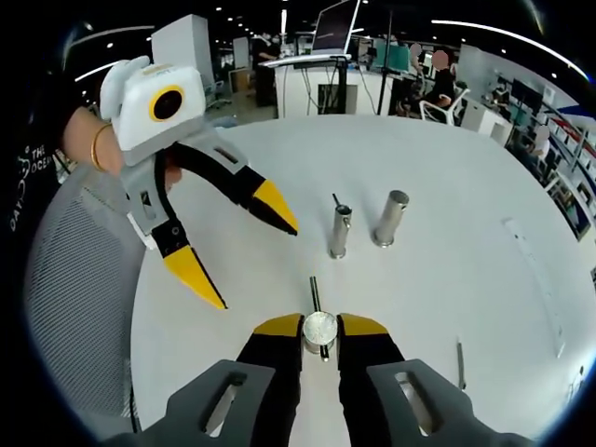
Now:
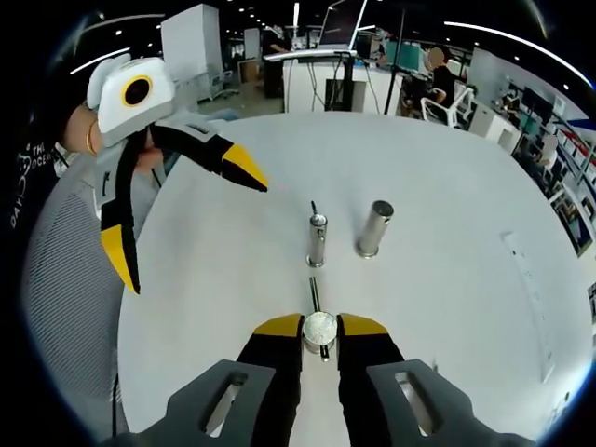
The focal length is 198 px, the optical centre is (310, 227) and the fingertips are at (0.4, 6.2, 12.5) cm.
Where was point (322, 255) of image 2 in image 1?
[344, 246]
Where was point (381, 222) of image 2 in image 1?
[398, 210]
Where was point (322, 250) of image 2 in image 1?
[344, 240]
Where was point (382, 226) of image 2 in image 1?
[398, 214]
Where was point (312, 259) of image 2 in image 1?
[333, 250]
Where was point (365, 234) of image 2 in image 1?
[381, 223]
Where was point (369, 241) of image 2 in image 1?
[385, 231]
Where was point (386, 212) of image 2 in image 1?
[402, 200]
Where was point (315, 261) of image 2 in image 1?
[336, 252]
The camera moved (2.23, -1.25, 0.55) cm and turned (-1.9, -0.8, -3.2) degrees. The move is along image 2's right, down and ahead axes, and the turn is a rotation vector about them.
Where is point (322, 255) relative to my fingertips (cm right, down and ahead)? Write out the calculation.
In image 1: (344, 246)
Lens distortion: small
Corrected for the turn = (344, 246) rotated by (1.9, 0.8, 3.2) degrees = (346, 241)
Parallax in x = 346 - 322 = 24 px
Pixels from centre = 346 - 310 = 36 px
Depth = (focal length · move right - pixels from centre · move ahead) / parallax = (198 · 2.23 - 36 · 0.55) / 24 = (441.54 - 19.8) / 24 = 421.74 / 24 = 17.6 cm
Right of the camera = (x - centre x) · depth / focal length = (322 - 310) · 17.6 / 198 = 1.1 cm
Down from the camera = (y - centre y) · depth / focal length = (255 - 227) · 17.6 / 198 = 2.5 cm
Offset = (right, down, depth) - fingertips = (1.1, 2.5, 17.6) - (0.4, 6.2, 12.5) = (0.7, -3.7, 5.1) cm
Between the fingers? no
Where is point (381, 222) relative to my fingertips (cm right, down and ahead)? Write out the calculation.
In image 1: (398, 210)
Lens distortion: too large to triangulate
Depth by eye ≈ 16.0 cm
Right of the camera ≈ 6.0 cm
Down from the camera ≈ -0.4 cm
Offset = (right, down, depth) - fingertips = (6.0, -0.4, 16.0) - (0.4, 6.2, 12.5) = (5.6, -6.6, 3.5) cm
Between the fingers? no
